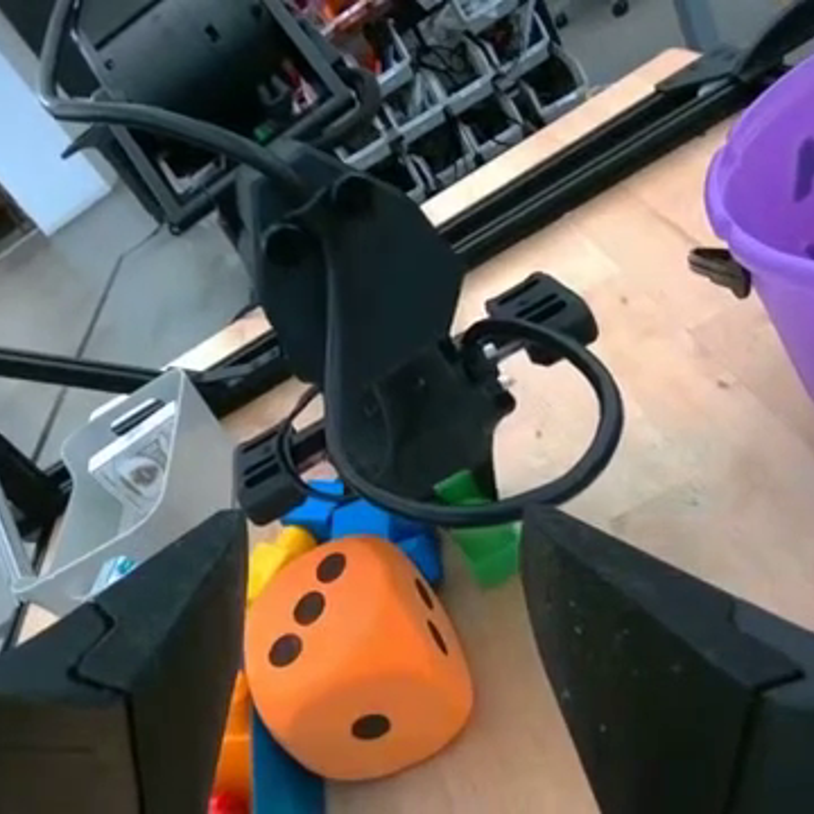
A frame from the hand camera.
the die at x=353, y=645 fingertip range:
20.4 centimetres.
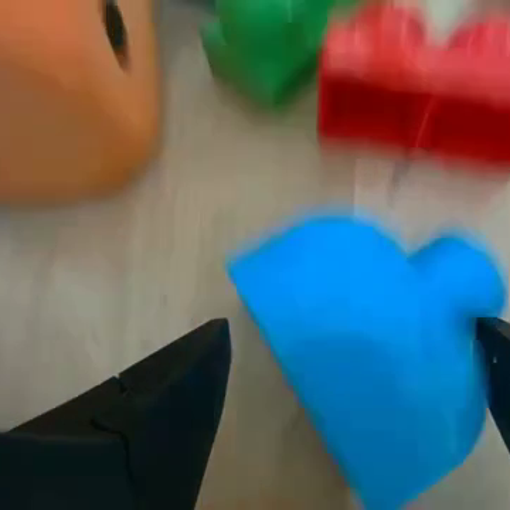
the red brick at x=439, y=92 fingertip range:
7.0 centimetres.
